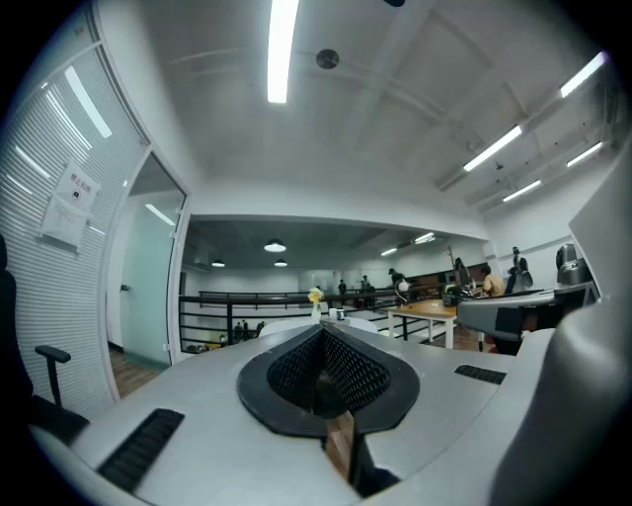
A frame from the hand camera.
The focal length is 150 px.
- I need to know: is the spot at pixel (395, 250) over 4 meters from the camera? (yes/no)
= yes
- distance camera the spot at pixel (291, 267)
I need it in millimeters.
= 6346
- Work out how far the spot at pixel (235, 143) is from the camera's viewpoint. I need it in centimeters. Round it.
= 198
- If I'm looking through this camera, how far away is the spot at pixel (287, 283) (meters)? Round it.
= 6.18
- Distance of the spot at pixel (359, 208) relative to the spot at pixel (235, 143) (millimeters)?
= 2376
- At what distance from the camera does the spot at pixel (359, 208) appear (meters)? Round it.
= 2.40
